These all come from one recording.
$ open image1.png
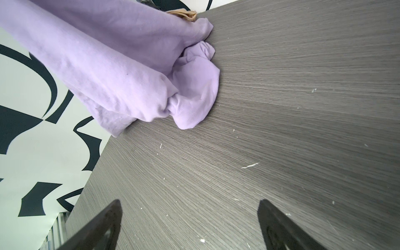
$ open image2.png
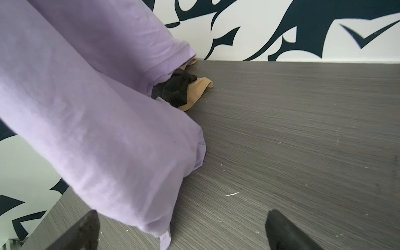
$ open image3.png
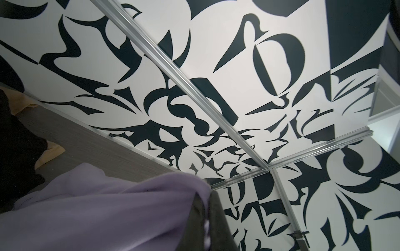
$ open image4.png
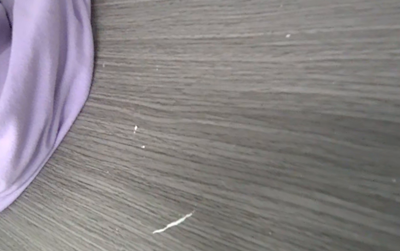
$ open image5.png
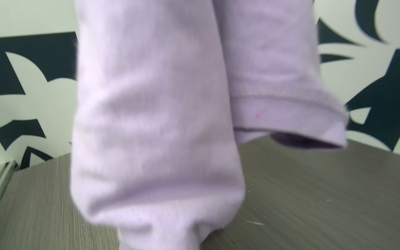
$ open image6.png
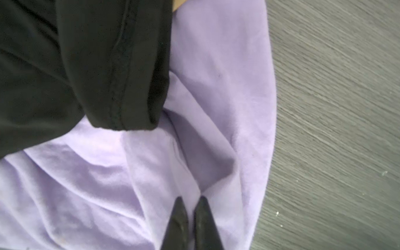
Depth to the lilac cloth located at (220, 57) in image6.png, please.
Approximately 11.9cm
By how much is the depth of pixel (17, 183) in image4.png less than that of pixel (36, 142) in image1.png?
19.3cm
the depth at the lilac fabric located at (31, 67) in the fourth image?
Approximately 18.7cm
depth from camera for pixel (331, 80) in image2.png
Approximately 36.2cm
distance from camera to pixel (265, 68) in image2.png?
Approximately 44.7cm
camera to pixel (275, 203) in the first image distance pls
Approximately 16.2cm
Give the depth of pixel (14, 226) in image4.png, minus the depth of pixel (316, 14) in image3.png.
-15.2cm
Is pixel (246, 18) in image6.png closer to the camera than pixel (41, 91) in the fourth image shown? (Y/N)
Y
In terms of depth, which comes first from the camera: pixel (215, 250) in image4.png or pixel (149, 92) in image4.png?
Pixel (215, 250) in image4.png
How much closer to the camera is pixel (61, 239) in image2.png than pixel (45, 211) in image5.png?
19.9cm
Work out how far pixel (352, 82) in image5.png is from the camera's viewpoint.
Approximately 42.0cm
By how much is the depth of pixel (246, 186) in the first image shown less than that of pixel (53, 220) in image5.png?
6.7cm
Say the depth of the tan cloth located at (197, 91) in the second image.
Approximately 45.5cm
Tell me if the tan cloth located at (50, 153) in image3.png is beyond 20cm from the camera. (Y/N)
Y
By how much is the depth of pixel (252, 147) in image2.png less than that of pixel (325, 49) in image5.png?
9.8cm
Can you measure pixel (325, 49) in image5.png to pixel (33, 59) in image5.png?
Approximately 73.0cm
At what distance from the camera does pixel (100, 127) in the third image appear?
Approximately 55.7cm
